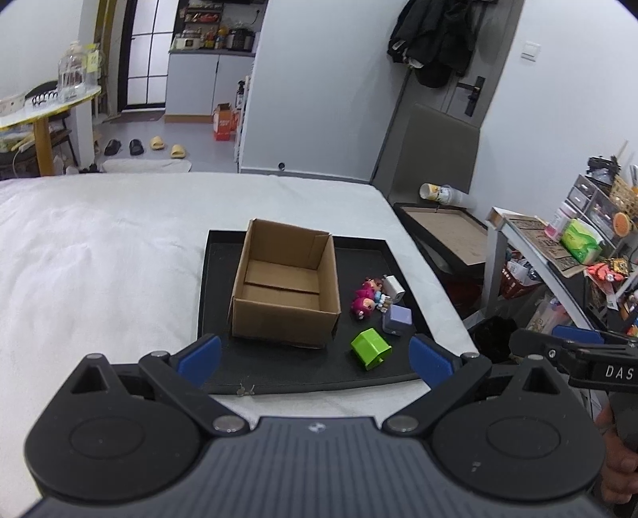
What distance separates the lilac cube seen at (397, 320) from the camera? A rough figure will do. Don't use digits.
four hundred eighty-eight millimetres
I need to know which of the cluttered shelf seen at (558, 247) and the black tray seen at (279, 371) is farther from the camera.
the cluttered shelf
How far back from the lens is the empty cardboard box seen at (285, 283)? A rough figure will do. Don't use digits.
five hundred thirty-one millimetres
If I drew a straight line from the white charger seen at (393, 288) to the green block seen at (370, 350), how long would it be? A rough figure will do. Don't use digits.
one hundred seventy-one millimetres
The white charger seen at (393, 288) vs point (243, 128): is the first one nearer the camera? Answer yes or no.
yes
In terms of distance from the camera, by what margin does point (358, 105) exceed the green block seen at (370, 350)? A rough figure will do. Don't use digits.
one thousand one hundred seventy-three millimetres
